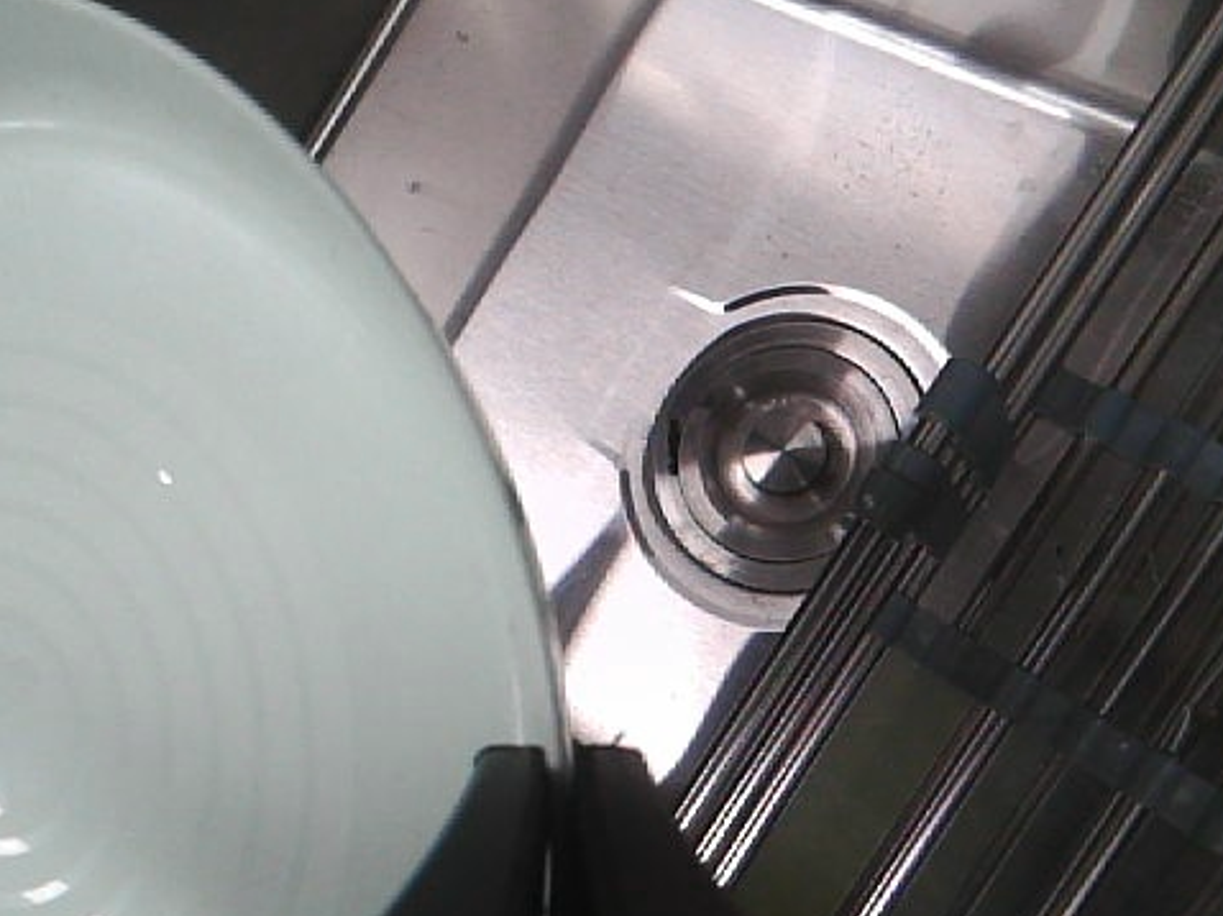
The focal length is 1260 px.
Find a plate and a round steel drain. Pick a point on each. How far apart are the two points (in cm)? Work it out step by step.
Plate: pixel (147, 620), depth ≈ 15.7 cm
Round steel drain: pixel (766, 436), depth ≈ 50.7 cm
Gap across the image ≈ 14.1 cm
Depth gap = 50.7 − 15.7 = 35.0 cm
Total distance = √(gap across the image² + depth gap²) = √(14.1² + 35.0²) = 37.7 cm
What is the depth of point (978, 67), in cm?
49.6
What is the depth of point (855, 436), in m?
0.493
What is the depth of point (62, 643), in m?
0.163
